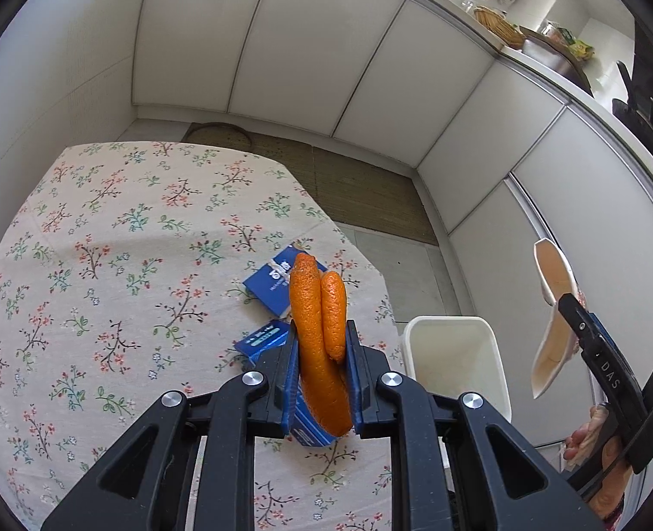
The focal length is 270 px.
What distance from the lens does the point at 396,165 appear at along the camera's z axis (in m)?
1.06

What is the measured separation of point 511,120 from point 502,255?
43.1cm

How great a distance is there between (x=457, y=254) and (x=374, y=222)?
0.30 m

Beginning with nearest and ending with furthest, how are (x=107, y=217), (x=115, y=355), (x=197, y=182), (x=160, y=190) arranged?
1. (x=115, y=355)
2. (x=107, y=217)
3. (x=160, y=190)
4. (x=197, y=182)

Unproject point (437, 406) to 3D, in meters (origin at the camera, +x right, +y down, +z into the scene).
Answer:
(0.034, 0.043, 0.068)

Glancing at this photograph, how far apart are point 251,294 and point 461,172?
837 mm

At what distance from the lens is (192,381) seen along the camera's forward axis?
0.694 ft

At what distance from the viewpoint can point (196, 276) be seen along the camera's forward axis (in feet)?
0.89

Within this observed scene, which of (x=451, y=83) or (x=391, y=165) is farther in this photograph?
(x=391, y=165)

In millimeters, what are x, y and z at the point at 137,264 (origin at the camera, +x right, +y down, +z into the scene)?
(-214, -1, 246)

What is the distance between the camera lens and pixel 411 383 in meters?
0.07

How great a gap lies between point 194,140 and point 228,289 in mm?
741

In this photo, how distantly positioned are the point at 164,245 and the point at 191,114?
2.603ft

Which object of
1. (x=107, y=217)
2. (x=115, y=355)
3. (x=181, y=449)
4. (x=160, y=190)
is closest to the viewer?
(x=181, y=449)

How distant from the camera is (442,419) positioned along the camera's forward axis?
6.2 centimetres

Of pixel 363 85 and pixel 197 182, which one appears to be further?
pixel 363 85

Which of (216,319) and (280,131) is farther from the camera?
(280,131)

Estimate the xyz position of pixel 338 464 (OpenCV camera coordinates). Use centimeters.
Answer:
(1.3, 20.2, 21.5)

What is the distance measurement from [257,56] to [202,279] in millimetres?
753

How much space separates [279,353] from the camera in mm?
92

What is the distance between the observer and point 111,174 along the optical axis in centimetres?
27.7

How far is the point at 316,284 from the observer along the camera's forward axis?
11.7cm

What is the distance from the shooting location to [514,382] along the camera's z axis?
1.658ft
